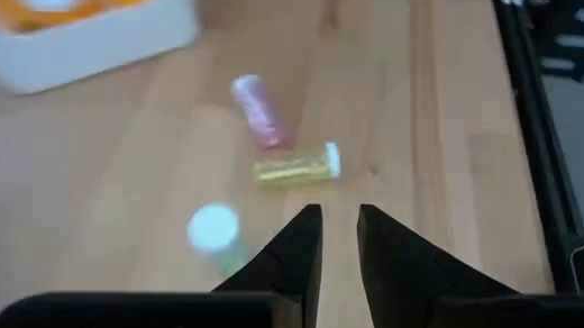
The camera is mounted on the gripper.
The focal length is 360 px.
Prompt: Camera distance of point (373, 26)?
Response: It's 15.0 inches away.

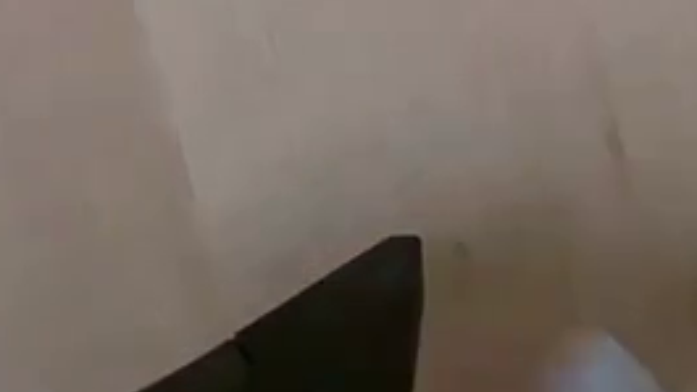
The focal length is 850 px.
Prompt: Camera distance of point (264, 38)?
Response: It's 4.5 inches away.

